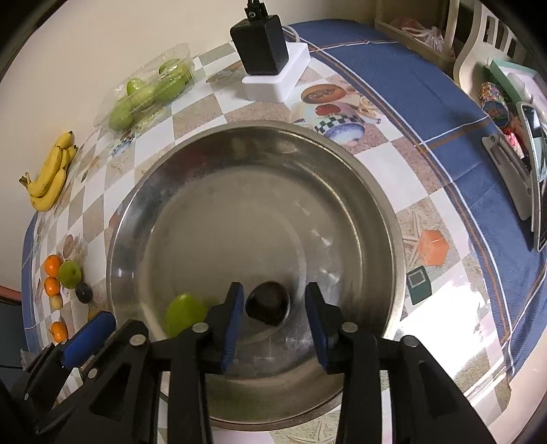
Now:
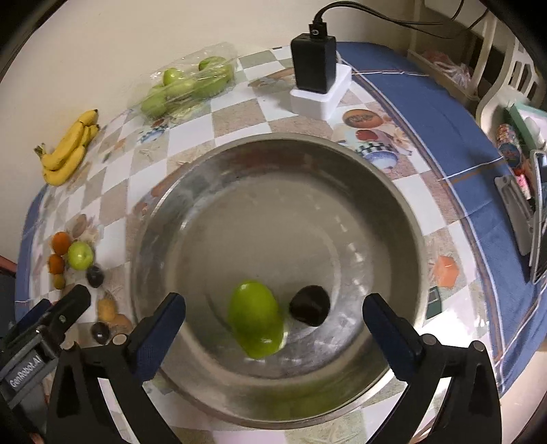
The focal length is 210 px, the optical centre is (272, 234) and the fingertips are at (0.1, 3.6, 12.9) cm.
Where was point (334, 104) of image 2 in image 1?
[291, 83]
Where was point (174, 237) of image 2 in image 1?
[142, 245]
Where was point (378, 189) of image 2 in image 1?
[335, 164]
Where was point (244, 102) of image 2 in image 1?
[202, 99]
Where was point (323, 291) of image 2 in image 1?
[279, 285]
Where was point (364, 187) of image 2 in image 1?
[321, 164]
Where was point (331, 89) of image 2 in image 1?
[283, 69]
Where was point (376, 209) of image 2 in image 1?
[338, 187]
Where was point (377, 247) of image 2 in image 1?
[344, 228]
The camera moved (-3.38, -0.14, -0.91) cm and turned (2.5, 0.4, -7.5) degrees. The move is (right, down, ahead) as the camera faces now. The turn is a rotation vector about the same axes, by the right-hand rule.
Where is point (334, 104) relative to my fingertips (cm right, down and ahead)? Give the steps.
In image 1: (291, 83)
Lens distortion: too large to triangulate
Depth by eye ≈ 20.9 cm
Right of the camera ≈ 7.5 cm
Down from the camera ≈ -15.7 cm
Offset = (right, down, depth) - fingertips = (7.5, -15.7, 20.9) - (0.1, 3.6, 12.9) = (7.4, -19.3, 8.0) cm
Between the fingers? no
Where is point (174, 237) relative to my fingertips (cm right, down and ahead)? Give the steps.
In image 1: (142, 245)
Lens distortion: too large to triangulate
Depth by eye ≈ 18.3 cm
Right of the camera ≈ -9.2 cm
Down from the camera ≈ 0.3 cm
Offset = (right, down, depth) - fingertips = (-9.2, 0.3, 18.3) - (0.1, 3.6, 12.9) = (-9.3, -3.3, 5.4) cm
Between the fingers? no
